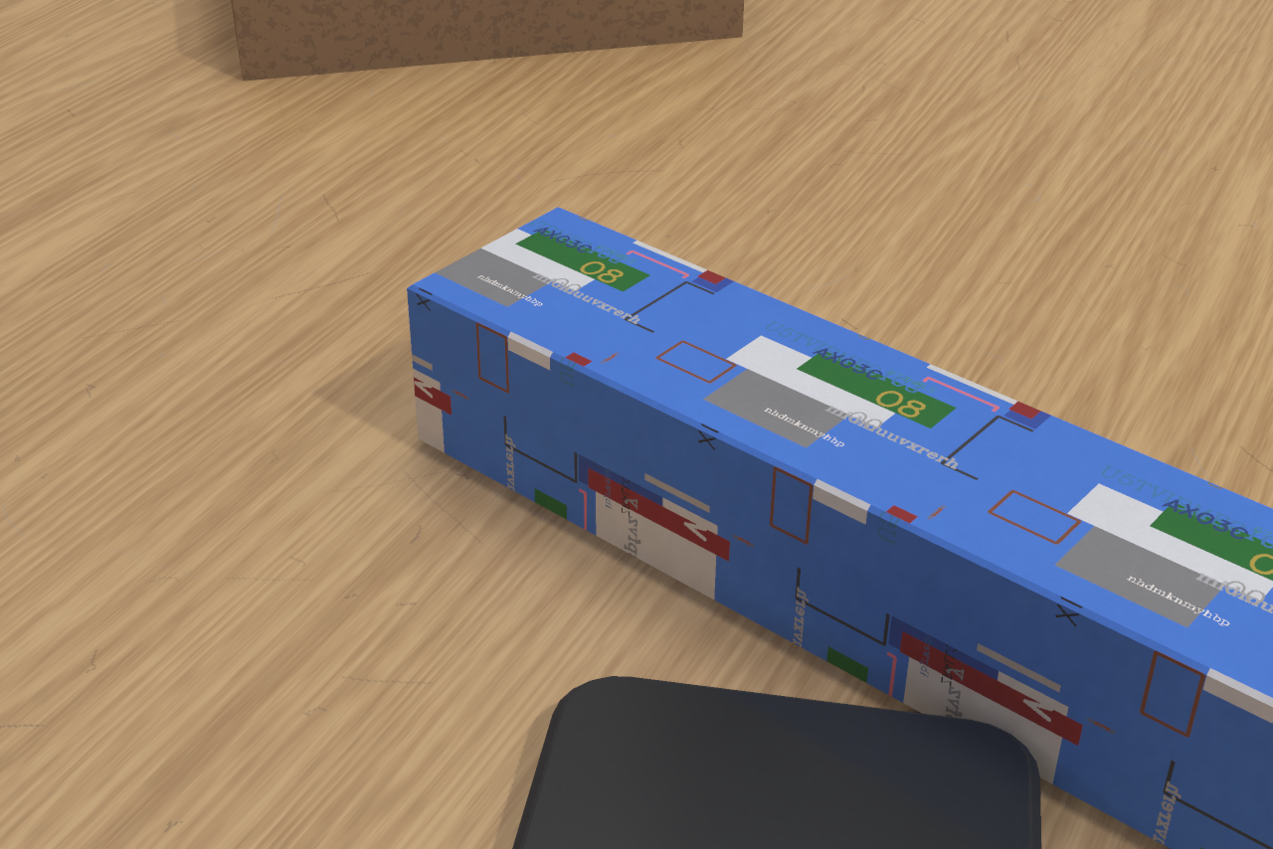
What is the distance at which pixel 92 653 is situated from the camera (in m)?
0.301

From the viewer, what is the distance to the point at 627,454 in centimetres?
31.1

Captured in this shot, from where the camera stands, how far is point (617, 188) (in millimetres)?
441

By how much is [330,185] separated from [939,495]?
215 millimetres

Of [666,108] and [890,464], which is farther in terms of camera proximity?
[666,108]

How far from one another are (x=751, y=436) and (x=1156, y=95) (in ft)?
0.822

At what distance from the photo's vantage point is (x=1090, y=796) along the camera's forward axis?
0.273m

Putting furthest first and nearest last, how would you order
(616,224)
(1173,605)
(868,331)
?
(616,224), (868,331), (1173,605)

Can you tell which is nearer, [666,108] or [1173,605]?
[1173,605]

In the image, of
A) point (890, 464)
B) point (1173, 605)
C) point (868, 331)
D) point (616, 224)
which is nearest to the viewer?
point (1173, 605)

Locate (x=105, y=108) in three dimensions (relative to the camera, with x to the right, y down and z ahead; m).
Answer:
(-0.142, -0.085, 0.476)

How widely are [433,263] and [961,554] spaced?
0.590ft

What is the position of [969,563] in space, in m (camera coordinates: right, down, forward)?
(0.050, 0.021, 0.268)

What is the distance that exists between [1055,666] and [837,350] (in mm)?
74

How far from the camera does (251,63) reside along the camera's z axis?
1.603 feet

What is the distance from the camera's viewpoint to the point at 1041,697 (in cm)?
27.1

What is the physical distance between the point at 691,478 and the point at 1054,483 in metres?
0.060

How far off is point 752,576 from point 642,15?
9.88 inches

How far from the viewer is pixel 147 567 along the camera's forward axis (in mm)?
320

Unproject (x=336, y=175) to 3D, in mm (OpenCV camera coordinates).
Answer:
(-75, -63, 445)

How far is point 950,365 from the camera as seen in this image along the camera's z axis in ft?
1.236

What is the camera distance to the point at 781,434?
29.3cm

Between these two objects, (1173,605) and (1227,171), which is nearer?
(1173,605)
